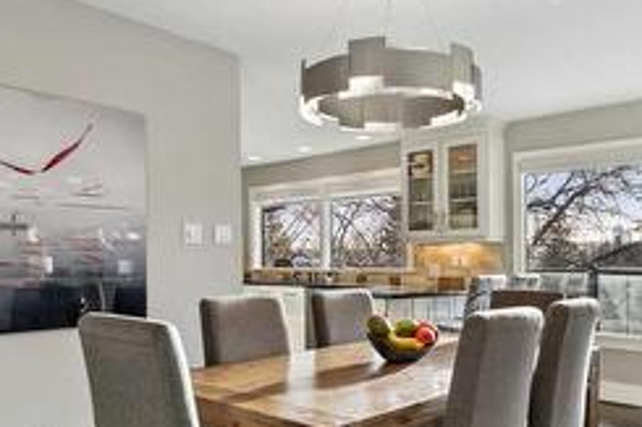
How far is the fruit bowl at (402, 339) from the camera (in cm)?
239.3
